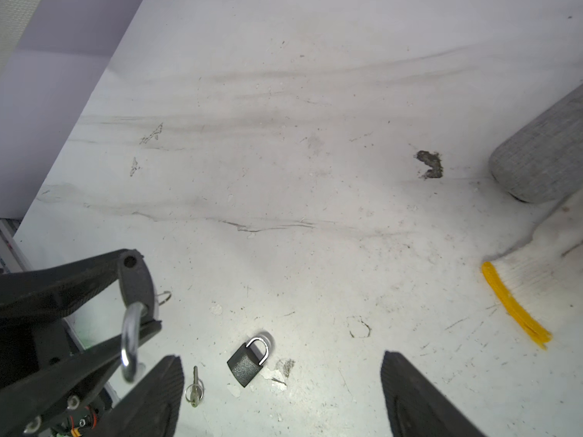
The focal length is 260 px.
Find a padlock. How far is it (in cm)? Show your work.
Pixel: (243, 363)
Edge pixels: (238, 349), (260, 369)
Size in pixels = √((260 − 238)² + (369 − 349)²) = 30 px
Physical size ≈ 3.1 cm
Depth = focal length × physical size / size in pixels = 260 × 3.1 / 30 = 26.9 cm
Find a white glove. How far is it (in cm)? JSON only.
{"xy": [582, 262], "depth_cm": 19.8}
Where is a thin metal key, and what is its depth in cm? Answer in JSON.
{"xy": [195, 391], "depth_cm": 30.5}
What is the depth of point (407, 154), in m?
0.267
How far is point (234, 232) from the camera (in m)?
0.320
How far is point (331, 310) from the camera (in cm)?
27.0
